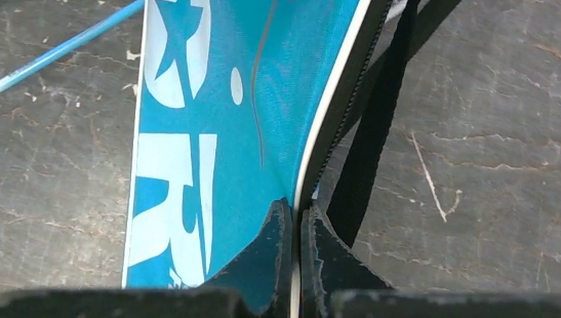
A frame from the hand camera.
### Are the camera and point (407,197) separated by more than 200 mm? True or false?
True

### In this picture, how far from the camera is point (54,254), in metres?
0.315 m from the camera.

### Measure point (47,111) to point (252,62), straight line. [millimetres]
I'd say 211 mm.

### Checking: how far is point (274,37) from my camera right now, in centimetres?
I'd estimate 16.5 cm.

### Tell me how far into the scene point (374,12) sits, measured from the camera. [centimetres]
12.6 cm or so.

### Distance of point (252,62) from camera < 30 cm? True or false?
True

